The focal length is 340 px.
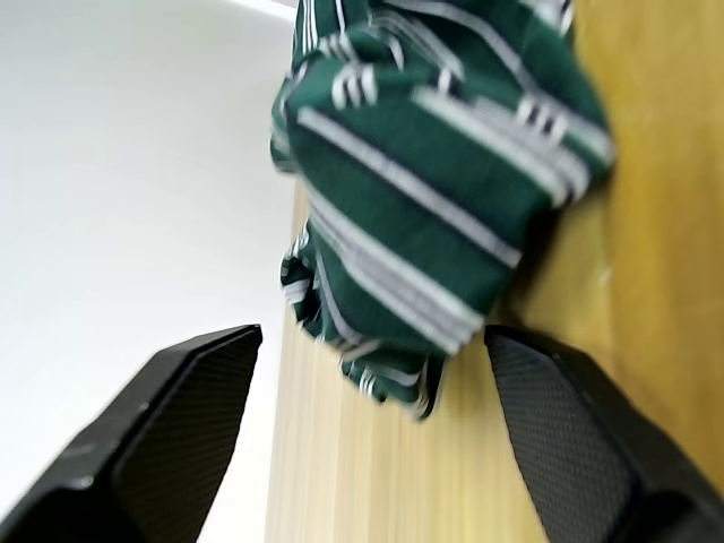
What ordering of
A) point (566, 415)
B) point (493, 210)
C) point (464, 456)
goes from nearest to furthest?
point (566, 415) → point (493, 210) → point (464, 456)

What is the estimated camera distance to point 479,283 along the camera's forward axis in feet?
0.28

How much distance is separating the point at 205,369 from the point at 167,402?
0.01 m

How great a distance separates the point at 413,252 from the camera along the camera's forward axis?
88 millimetres

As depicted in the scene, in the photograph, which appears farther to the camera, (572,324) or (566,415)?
(572,324)

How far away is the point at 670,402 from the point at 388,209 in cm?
7.5

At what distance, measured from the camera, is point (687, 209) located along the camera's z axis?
7.2 centimetres

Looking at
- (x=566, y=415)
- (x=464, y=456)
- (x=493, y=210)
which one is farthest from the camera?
(x=464, y=456)

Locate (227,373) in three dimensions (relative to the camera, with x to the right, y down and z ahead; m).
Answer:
(-0.033, 0.019, 0.082)

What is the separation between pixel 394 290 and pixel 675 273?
6.2cm

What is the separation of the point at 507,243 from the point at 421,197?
0.079ft

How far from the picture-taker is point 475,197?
8.3 cm

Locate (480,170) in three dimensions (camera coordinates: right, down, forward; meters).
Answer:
(0.027, -0.029, 0.082)

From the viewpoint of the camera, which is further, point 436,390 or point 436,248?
point 436,390

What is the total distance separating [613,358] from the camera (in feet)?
0.27

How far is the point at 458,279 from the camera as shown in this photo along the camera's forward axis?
0.09 metres

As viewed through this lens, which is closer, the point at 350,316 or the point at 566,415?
the point at 566,415

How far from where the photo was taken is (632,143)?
0.266ft

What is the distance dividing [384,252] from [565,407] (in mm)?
52

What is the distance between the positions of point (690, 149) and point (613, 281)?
0.102ft

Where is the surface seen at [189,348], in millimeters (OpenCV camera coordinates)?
(-38, 12, 72)

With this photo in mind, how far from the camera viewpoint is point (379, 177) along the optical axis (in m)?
0.09

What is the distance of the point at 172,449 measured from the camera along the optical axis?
6.1 centimetres
